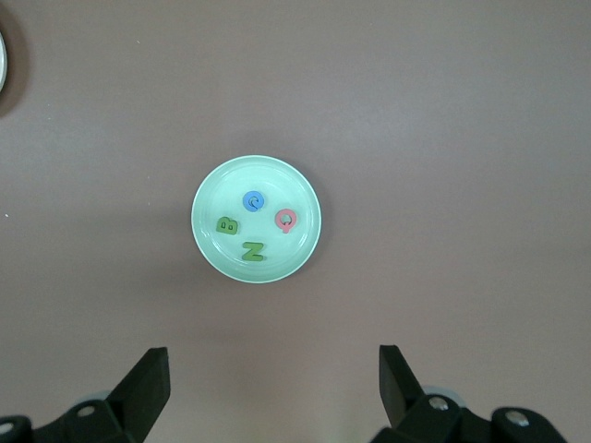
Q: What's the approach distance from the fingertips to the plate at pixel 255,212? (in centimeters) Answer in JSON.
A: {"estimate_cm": 40.9}
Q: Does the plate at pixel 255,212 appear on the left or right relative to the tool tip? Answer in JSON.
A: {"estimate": "left"}
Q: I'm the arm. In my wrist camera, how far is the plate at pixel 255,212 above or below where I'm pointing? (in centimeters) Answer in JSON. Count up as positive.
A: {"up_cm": 2.9}
